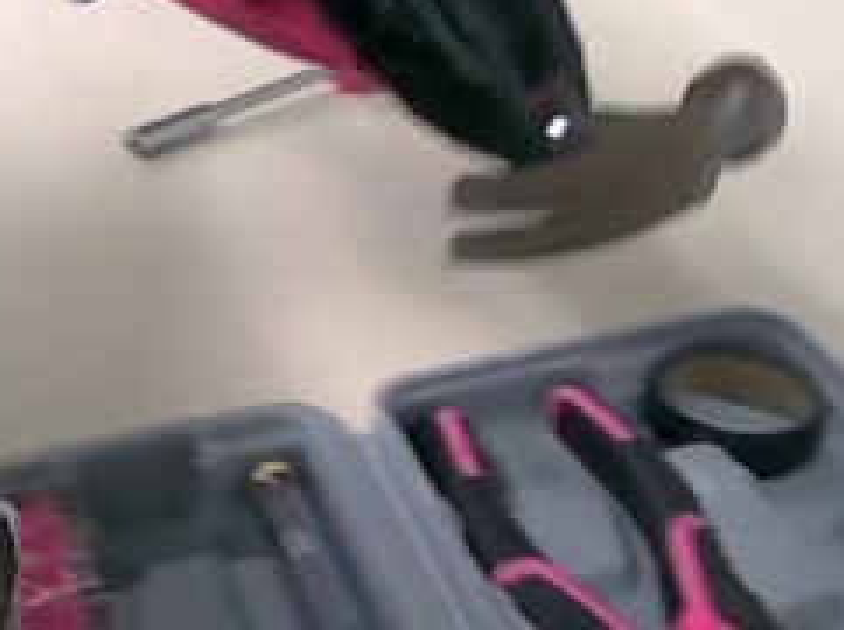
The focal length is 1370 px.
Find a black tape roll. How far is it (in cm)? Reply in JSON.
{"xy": [726, 393], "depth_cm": 33.5}
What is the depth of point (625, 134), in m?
0.251
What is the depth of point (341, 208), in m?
0.433
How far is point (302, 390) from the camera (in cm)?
36.0
